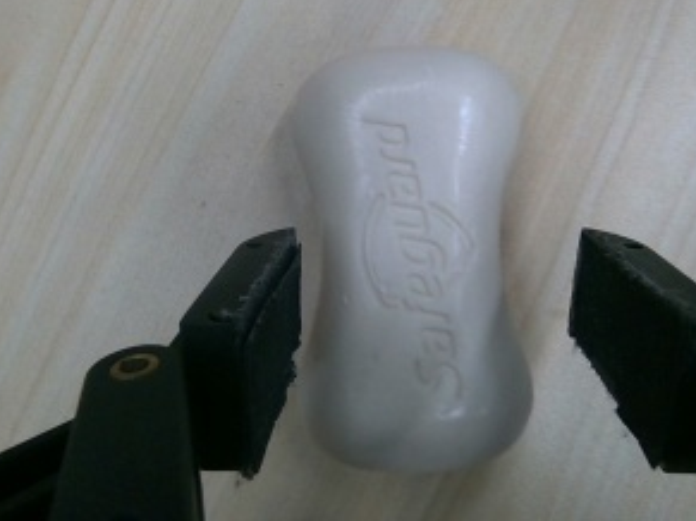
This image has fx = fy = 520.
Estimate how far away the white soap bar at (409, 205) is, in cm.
11.3
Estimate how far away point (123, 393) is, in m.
0.06
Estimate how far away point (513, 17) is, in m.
0.14
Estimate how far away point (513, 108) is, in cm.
11.7
